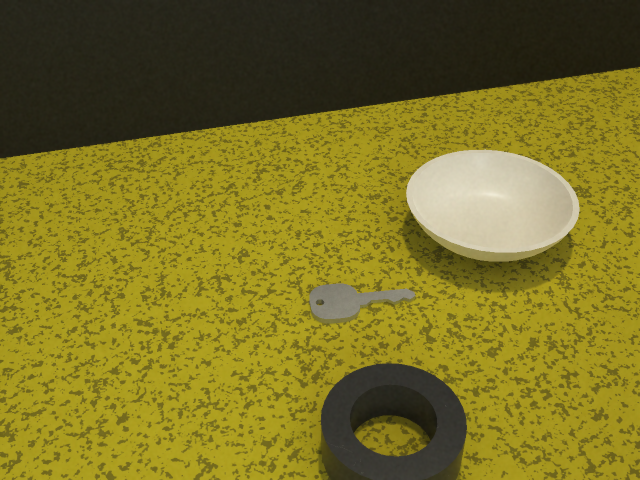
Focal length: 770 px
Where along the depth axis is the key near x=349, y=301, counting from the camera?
353 millimetres

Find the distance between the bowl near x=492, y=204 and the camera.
405 millimetres

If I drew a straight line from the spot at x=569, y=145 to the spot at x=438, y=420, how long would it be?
234 millimetres

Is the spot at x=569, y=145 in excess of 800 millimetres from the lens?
No

